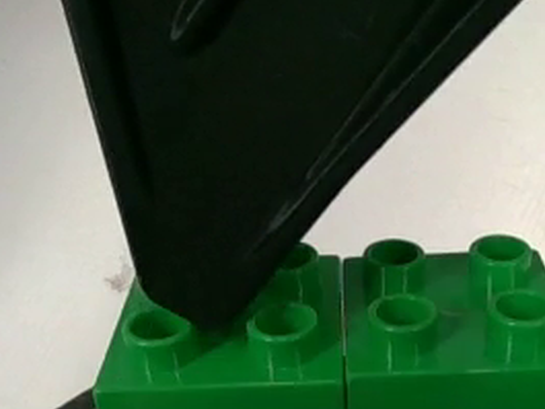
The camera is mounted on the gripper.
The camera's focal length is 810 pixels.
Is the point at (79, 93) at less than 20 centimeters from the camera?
no
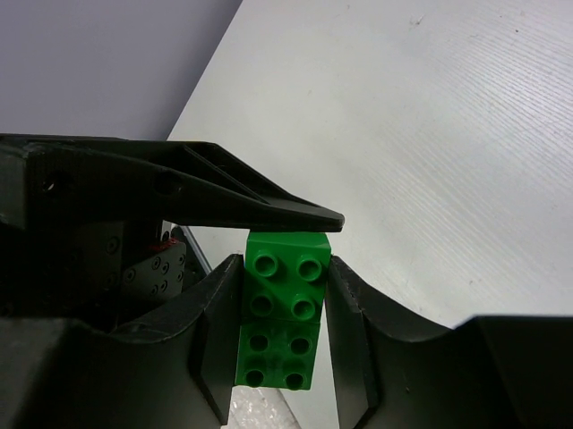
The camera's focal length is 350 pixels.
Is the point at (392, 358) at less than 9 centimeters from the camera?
yes
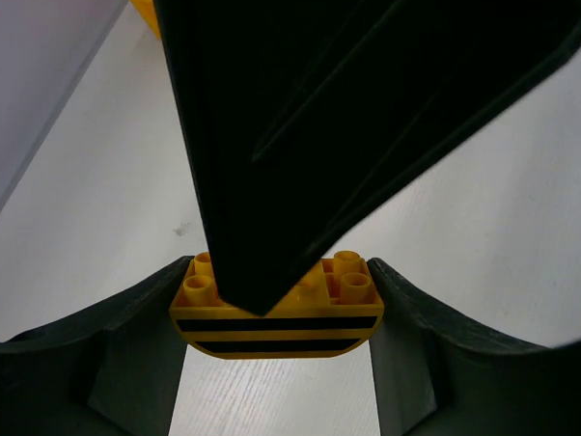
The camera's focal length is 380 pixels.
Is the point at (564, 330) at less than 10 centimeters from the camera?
no
